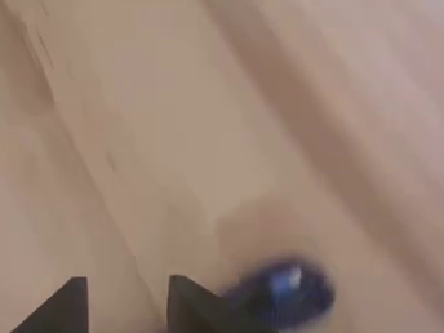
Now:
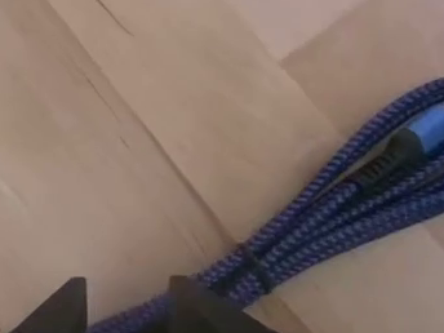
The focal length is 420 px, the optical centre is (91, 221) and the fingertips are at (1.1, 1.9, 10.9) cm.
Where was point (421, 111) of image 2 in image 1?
[276, 275]
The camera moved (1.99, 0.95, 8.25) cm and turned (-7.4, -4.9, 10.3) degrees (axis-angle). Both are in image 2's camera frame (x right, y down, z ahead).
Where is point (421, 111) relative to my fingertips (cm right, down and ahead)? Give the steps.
In image 1: (276, 275)
Lens distortion: small
Without the rotation = (276, 275) rotated by (7.4, 4.9, -10.3) degrees = (322, 183)
Disparity in x = 322 - 421 = -99 px
Pixels from centre = 322 - 91 = 231 px
Depth = (focal length * move right - pixels from centre * move ahead) / disparity = (420 * 1.99 - 231 * 8.25) / (-99) = (835.8 - 1905.75) / (-99) = -1069.95 / (-99) = 10.8 cm
Right of the camera = (x - centre x) * depth / focal length = (421 - 91) * 10.8 / 420 = 8.5 cm
Down from the camera = (y - centre y) * depth / focal length = (111 - 221) * 10.8 / 420 = -2.8 cm
From the fingertips = (right, down, depth) - fingertips = (8.5, -2.8, 10.8) - (1.1, 1.9, 10.9) = (7.4, -4.7, -0.1) cm
Between the fingers? no
